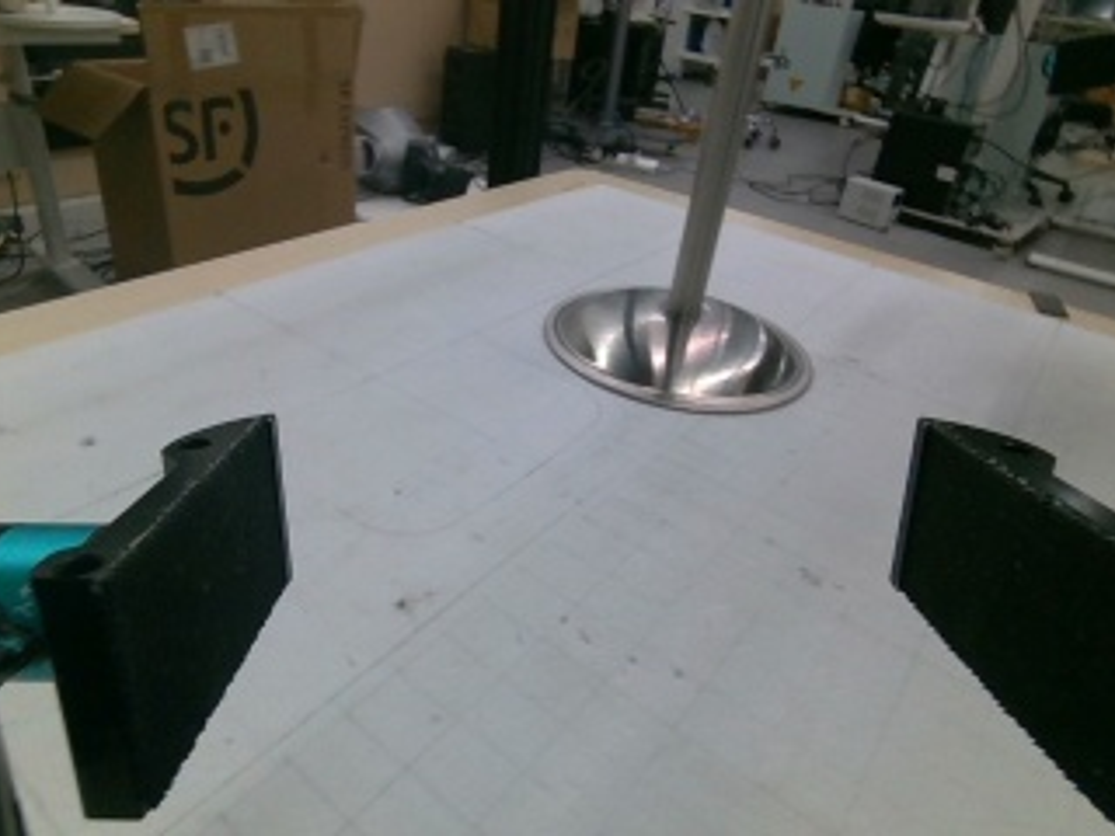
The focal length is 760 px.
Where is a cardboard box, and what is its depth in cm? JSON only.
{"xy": [214, 120], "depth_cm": 156.6}
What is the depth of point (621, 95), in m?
4.013
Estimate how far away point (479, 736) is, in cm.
20.7
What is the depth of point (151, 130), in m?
1.484
